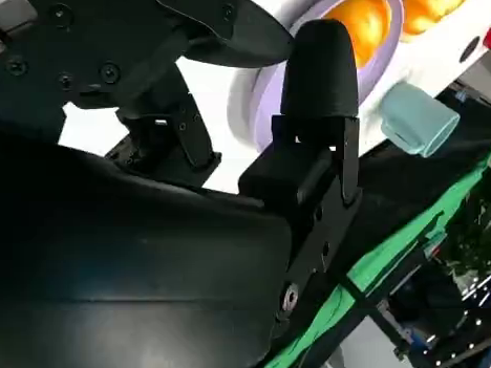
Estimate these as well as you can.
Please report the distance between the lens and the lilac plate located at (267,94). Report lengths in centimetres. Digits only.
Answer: 34.8
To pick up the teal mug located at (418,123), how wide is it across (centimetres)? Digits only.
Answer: 8.2
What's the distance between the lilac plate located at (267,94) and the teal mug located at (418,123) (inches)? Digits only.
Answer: 11.5
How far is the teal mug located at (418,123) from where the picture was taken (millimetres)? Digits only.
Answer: 568
